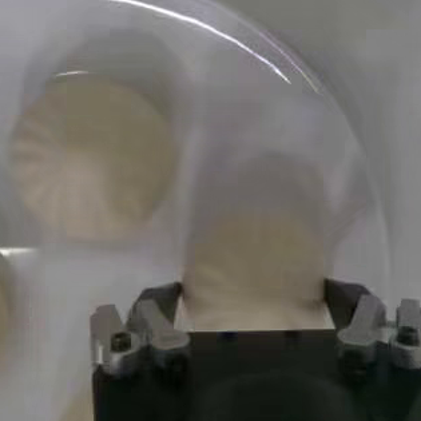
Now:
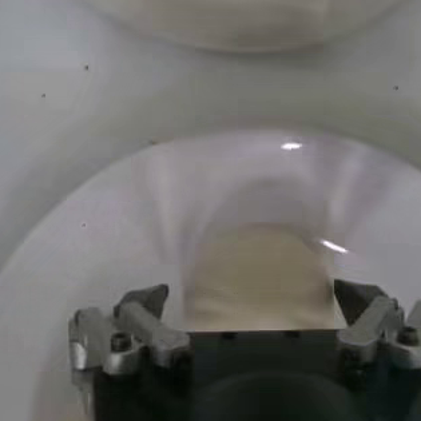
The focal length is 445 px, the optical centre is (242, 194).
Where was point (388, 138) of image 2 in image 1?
[270, 7]
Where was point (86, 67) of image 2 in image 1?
out of view
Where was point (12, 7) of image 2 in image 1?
out of view
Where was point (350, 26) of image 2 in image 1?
out of view
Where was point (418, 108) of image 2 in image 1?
out of view
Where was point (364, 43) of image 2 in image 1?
out of view
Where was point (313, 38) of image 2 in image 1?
out of view
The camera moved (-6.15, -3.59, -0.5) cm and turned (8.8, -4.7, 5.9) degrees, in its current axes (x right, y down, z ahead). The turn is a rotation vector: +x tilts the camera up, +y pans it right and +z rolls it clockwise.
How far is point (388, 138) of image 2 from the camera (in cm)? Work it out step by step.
In image 1: (270, 7)
Lens distortion: small
Corrected for the turn = (270, 7) rotated by (-8.8, 4.7, -5.9) degrees = (289, 78)
Shift in x = 289 - 388 = -99 px
Pixels from centre = 289 - 242 = 47 px
Depth = (focal length * move right - pixels from centre * move ahead) / shift = (445 * (-6.15) - 47 * (-0.5)) / (-99) = (-2736.75 - (-23.5)) / (-99) = -2713.25 / (-99) = 27.4 cm
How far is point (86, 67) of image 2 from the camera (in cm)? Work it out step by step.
In image 1: out of view, so can't triangulate
Estimated depth: about 26.7 cm
